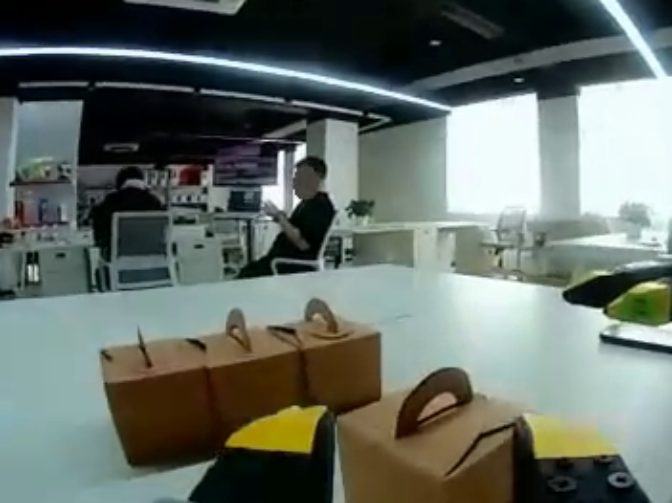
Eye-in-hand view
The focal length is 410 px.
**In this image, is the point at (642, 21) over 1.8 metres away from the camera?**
yes

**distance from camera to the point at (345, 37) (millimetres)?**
Looks like 3666 millimetres.

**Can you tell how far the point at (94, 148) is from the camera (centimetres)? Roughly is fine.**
Roughly 521 centimetres from the viewpoint.

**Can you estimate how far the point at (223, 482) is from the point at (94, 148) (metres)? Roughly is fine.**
It's about 6.52 metres.

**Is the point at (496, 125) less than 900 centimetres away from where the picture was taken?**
yes

